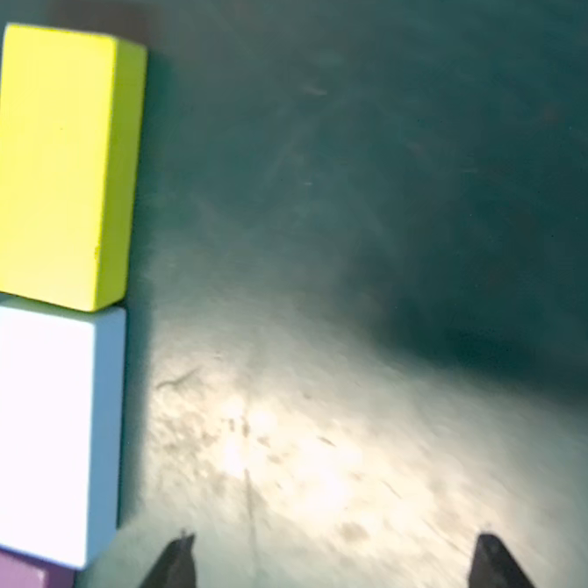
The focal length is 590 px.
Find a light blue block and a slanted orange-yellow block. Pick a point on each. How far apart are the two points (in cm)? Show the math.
Light blue block: pixel (59, 352), depth: about 14.1 cm
Slanted orange-yellow block: pixel (70, 92), depth: about 13.2 cm
Difference across the image: about 5.6 cm
Depth difference = 14.1 - 13.2 = 0.9 cm
Total distance = sqrt(difference across the image^2 + depth difference^2) = sqrt(5.6^2 + 0.9^2) = 5.7 cm
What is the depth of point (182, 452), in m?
0.152
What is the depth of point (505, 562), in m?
0.090
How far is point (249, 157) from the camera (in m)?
0.139
